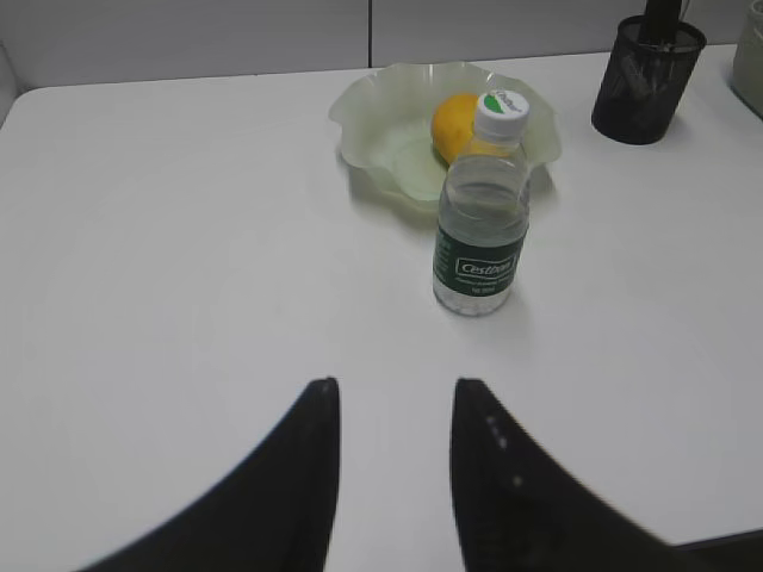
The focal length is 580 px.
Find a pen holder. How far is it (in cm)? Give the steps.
Position in the image: (644, 78)
Edges: (607, 68), (682, 91)
Size in the image = sqrt((682 - 607)^2 + (91 - 68)^2) = 78 px
True size: about 7.4 cm
Distance from the camera = focal length * true size / size in the image = 580 * 7.4 / 78 = 55.0 cm
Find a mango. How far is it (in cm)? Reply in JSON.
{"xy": [453, 123], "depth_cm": 54.0}
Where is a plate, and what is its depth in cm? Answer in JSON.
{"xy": [382, 132], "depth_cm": 59.3}
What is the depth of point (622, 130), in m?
0.604
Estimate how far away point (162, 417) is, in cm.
38.5
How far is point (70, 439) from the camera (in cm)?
37.4
